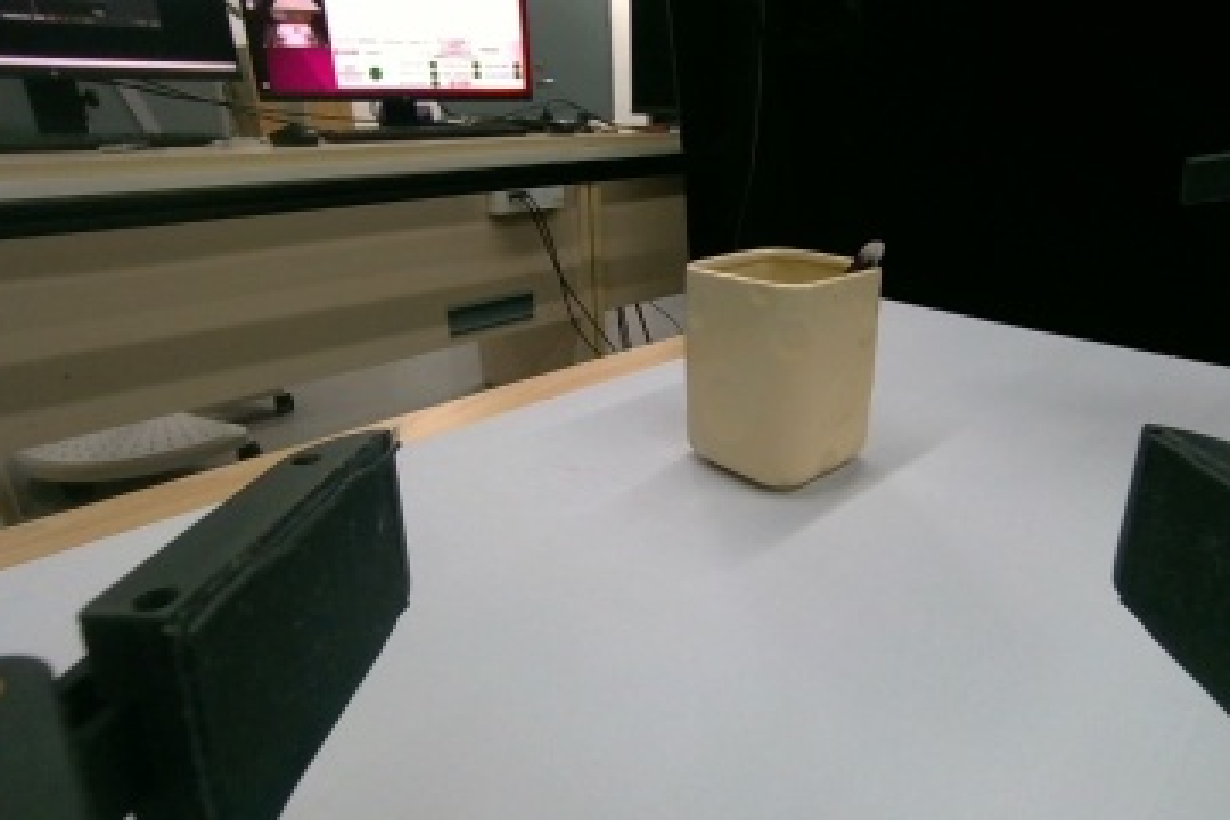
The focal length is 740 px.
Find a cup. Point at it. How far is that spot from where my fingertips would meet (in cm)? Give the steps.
Where the fingertips would meet: at (744, 458), depth ≈ 11.4 cm
Cup: at (784, 363), depth ≈ 35.1 cm
Forward = object depth - fingertip depth = 35.1 - 11.4 = 23.7 cm
Right of the fingertips ≈ 3.9 cm
Down from the fingertips ≈ -2.9 cm
Straight-line distance = √(forward² + right² + down²) = √(23.7² + 3.9² + (-2.9)²) = 24.2 cm
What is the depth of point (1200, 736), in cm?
23.4
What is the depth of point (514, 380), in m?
2.11
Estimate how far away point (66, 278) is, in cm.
111.1
